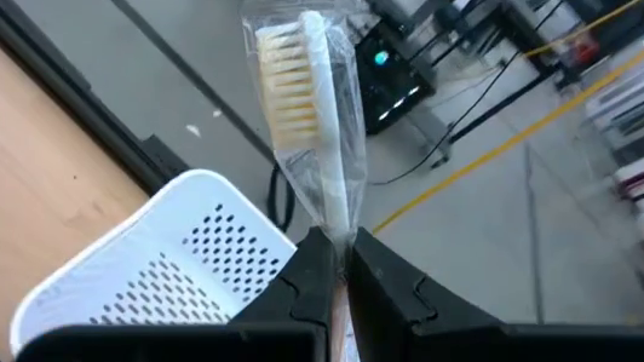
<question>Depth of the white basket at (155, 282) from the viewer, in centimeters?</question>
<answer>about 27.4 centimeters</answer>
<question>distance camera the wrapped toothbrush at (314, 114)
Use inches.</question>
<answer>about 3.3 inches</answer>
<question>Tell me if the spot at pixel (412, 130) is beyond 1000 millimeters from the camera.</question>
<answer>yep</answer>
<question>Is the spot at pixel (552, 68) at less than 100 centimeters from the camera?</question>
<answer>nope</answer>
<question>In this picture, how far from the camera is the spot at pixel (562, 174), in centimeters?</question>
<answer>about 487.0 centimeters</answer>
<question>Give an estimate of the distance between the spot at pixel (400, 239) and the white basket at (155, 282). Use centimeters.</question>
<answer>about 183.7 centimeters</answer>
